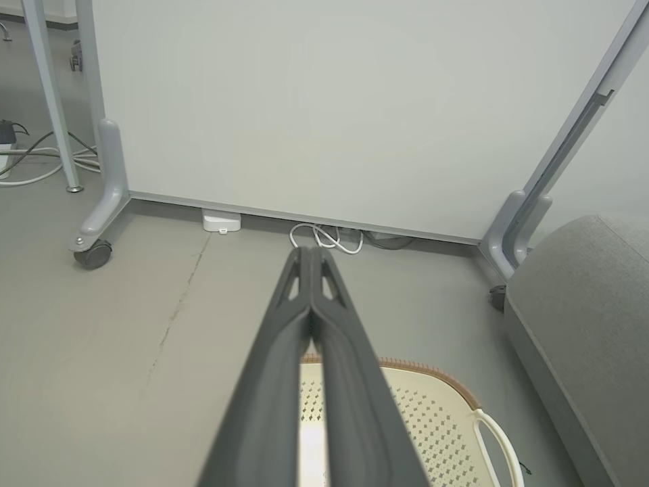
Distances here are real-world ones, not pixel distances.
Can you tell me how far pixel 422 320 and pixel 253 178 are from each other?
498 millimetres

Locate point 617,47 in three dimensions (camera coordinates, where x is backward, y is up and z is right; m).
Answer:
(-0.620, 0.387, 0.581)

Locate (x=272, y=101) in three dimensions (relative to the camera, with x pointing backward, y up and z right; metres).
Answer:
(-0.650, 0.286, -0.103)

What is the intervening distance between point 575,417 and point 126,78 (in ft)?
3.12

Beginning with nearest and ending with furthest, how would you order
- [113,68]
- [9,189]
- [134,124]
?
[113,68]
[134,124]
[9,189]

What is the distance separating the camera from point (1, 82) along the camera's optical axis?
128.9cm

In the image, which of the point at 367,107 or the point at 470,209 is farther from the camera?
the point at 470,209

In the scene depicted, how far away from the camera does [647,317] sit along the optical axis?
1.373ft

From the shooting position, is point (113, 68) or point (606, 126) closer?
point (113, 68)

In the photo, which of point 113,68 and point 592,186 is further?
point 592,186

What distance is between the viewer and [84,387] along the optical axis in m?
0.48

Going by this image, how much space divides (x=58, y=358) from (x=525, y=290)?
81.6 centimetres

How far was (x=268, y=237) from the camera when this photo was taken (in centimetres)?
85.2

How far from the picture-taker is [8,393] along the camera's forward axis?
451 millimetres

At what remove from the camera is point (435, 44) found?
0.60m

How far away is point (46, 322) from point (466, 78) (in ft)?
2.93

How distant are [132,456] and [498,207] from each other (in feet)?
2.95

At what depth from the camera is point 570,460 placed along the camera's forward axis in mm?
551

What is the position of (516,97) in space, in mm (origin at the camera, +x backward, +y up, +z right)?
(-673, 304, 398)

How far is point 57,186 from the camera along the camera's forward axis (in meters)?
0.83

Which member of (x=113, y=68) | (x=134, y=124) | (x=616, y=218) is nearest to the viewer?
(x=616, y=218)

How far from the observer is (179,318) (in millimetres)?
612

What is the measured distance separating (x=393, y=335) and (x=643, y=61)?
2.483 ft
